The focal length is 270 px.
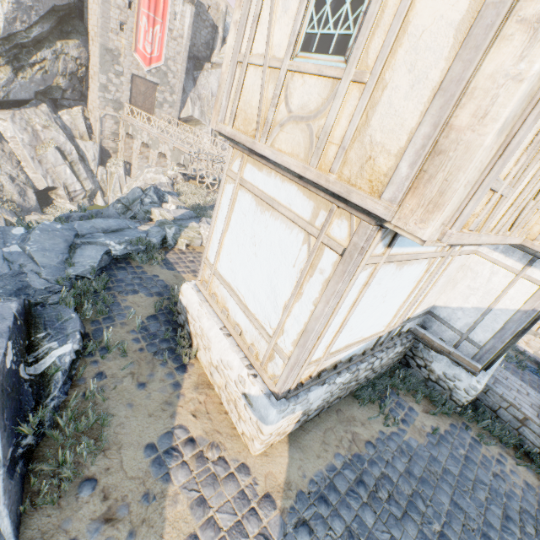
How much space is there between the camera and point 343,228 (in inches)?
119

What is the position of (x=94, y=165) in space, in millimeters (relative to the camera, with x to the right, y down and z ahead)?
(-17684, -10475, 27141)

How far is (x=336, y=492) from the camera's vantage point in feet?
13.6

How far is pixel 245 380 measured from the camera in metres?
4.24

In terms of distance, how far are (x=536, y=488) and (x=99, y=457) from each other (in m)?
8.06

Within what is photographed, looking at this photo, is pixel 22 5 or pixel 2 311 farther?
pixel 22 5

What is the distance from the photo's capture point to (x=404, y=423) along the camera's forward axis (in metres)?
5.75

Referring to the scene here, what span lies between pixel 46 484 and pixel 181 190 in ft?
41.0

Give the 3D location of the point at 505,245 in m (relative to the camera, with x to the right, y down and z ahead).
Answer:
(5.03, -0.51, 5.75)

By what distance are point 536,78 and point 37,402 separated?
20.1 feet

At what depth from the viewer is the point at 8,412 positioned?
3.12m

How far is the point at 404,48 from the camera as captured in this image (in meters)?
2.24

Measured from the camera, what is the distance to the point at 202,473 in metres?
3.79

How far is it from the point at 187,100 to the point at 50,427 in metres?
38.4

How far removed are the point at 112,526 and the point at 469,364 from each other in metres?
6.87

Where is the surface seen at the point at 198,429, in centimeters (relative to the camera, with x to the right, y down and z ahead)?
(-113, 252, 428)

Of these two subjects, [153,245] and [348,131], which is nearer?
[348,131]

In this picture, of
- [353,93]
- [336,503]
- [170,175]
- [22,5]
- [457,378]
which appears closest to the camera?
[353,93]

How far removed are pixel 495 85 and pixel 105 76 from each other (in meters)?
33.9

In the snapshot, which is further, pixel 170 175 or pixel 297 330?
pixel 170 175

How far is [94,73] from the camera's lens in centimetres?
2548

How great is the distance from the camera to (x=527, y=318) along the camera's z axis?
5.57m

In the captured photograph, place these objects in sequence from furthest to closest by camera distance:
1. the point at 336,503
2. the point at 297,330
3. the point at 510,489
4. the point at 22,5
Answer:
the point at 22,5 → the point at 510,489 → the point at 336,503 → the point at 297,330
